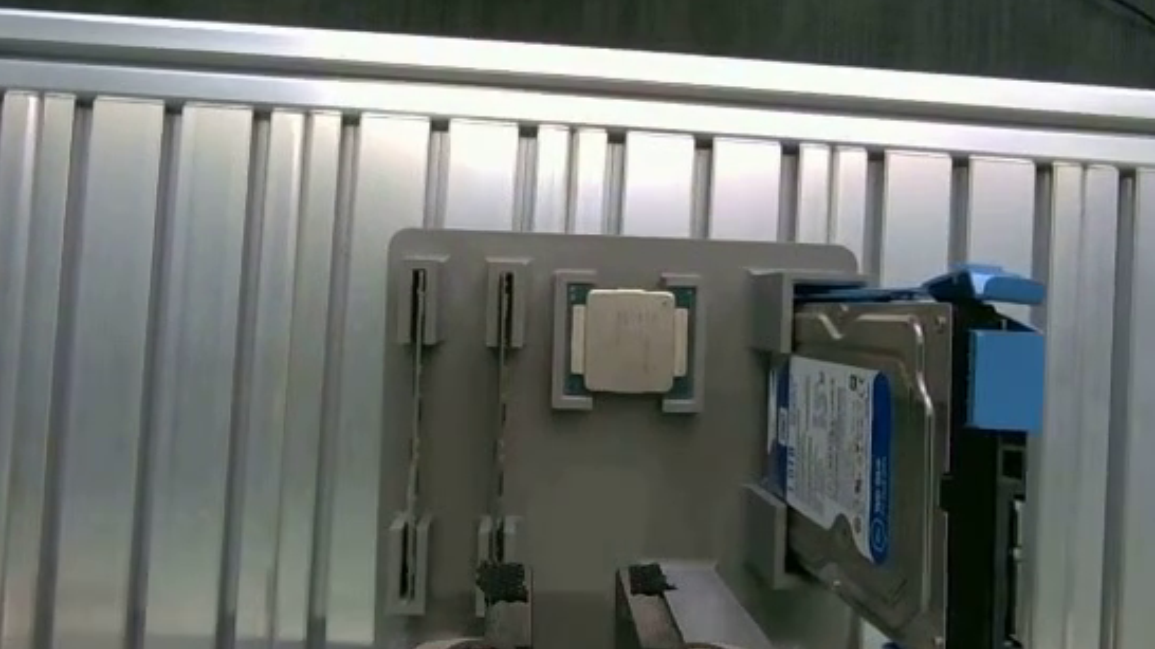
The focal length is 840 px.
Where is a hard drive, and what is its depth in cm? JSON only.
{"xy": [904, 499], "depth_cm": 23.8}
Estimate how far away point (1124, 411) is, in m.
0.383
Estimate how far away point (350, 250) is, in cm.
37.1
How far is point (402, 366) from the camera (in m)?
0.362
